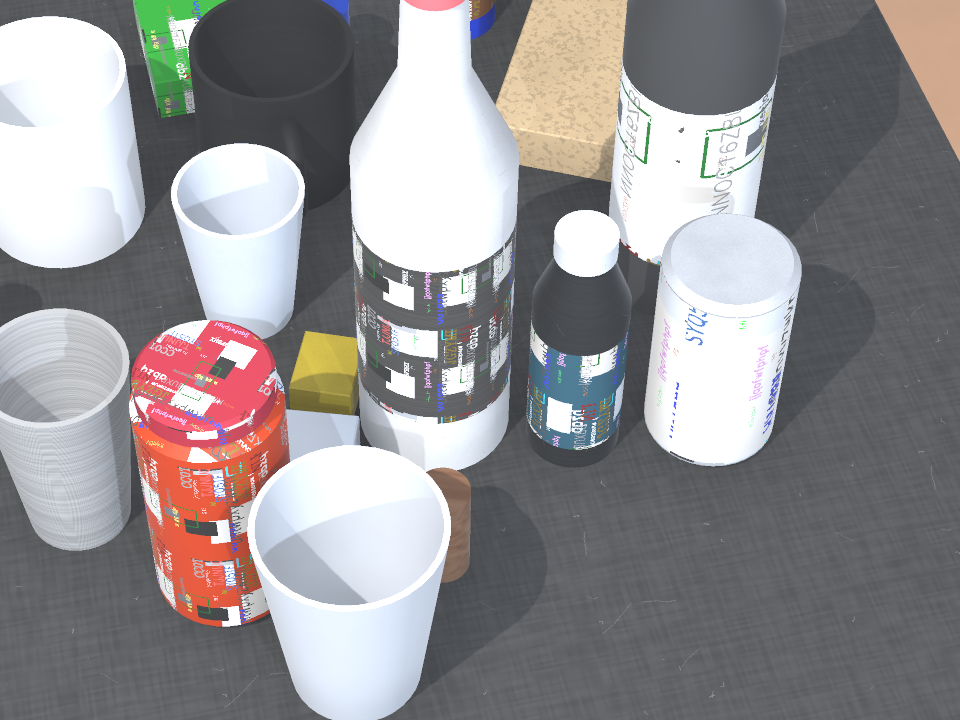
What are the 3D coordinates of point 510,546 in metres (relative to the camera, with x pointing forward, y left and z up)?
(1.091, -0.015, -0.091)

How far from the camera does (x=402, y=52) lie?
94.3 cm

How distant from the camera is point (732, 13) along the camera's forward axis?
1.034 m

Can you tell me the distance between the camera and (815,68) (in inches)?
51.69

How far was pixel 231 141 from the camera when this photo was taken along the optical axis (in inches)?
46.99

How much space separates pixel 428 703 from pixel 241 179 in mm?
295

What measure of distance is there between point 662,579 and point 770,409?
0.334ft

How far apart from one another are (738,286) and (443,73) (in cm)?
18.8

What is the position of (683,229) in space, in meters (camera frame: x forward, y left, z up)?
(1.061, -0.097, 0.062)

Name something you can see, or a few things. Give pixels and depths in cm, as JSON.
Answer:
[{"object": "mug", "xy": [275, 67], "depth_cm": 126.0}, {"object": "jar", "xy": [207, 462], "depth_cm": 95.4}]

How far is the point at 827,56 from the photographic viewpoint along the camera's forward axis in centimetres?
132.0

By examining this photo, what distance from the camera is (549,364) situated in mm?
1068

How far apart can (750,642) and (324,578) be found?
20.4cm

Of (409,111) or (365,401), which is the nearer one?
(409,111)

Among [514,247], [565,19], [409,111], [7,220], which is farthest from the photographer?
[565,19]

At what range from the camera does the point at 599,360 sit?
3.477 feet

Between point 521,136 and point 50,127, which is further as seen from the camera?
point 521,136

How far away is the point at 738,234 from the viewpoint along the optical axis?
1.060 m
